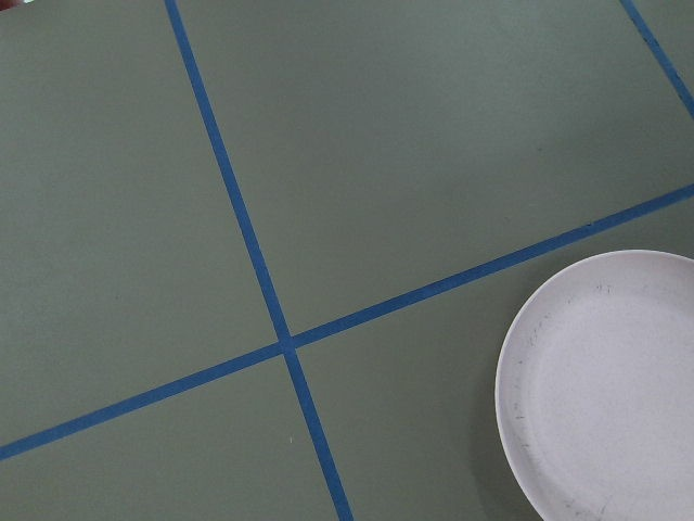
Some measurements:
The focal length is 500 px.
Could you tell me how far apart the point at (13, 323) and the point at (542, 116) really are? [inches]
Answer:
Approx. 18.7 in
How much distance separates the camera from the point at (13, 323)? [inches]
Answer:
Approx. 15.9 in
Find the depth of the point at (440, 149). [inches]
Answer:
Approx. 17.1 in
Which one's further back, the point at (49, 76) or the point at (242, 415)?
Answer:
The point at (49, 76)
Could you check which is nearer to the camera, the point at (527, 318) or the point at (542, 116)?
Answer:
The point at (527, 318)
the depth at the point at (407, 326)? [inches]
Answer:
Approx. 15.7 in
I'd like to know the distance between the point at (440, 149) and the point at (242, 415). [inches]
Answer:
Approx. 10.7 in
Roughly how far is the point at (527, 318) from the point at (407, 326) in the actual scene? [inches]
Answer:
Approx. 3.6 in
